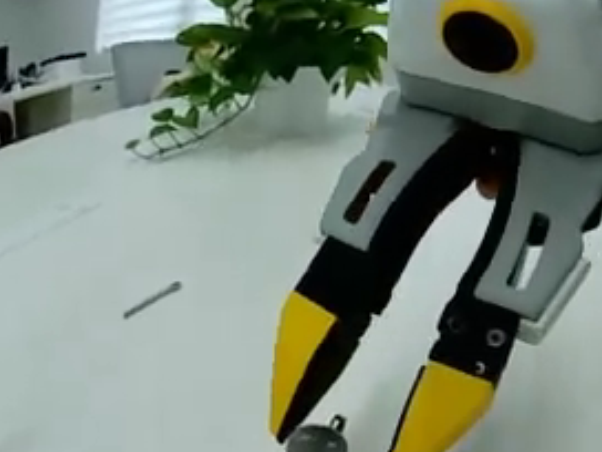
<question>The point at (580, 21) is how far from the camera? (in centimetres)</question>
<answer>Around 9.4 centimetres.</answer>
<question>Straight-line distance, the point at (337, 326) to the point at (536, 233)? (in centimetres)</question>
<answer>Around 7.1 centimetres.</answer>
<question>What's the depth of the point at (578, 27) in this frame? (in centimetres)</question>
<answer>Around 9.5 centimetres.</answer>
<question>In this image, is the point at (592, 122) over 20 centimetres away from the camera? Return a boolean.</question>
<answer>False</answer>
